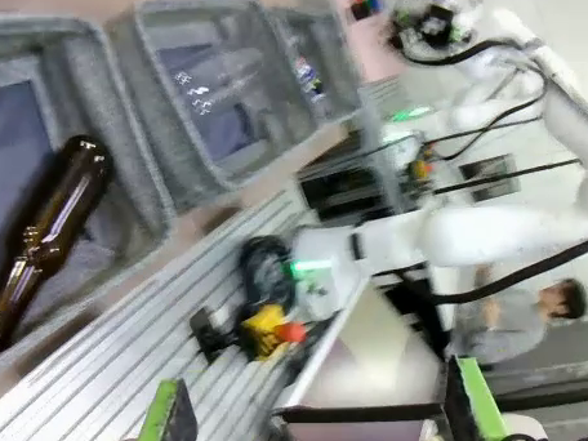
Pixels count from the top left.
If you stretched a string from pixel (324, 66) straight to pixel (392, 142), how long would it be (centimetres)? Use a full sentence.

The 3D distance between pixel (324, 66) and pixel (392, 142) comes to 110.4 centimetres.

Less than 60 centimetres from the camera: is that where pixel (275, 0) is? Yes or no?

no

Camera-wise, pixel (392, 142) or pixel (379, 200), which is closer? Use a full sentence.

Of pixel (379, 200) and pixel (392, 142), the one nearer the lens is pixel (392, 142).

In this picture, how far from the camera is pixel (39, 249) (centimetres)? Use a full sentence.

From the lens, pixel (39, 249) is about 31.8 centimetres away.

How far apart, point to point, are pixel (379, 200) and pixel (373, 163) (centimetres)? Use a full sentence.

Pixel (379, 200) and pixel (373, 163) sit about 37.0 centimetres from each other.

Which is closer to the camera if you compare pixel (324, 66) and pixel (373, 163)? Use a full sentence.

Of pixel (324, 66) and pixel (373, 163), the camera is closer to pixel (324, 66).

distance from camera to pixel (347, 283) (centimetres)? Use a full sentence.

In camera coordinates, pixel (347, 283) has a depth of 100.3 centimetres.

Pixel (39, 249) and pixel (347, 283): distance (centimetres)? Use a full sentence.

Measured point to point, pixel (39, 249) and pixel (347, 283) are 76.0 centimetres apart.

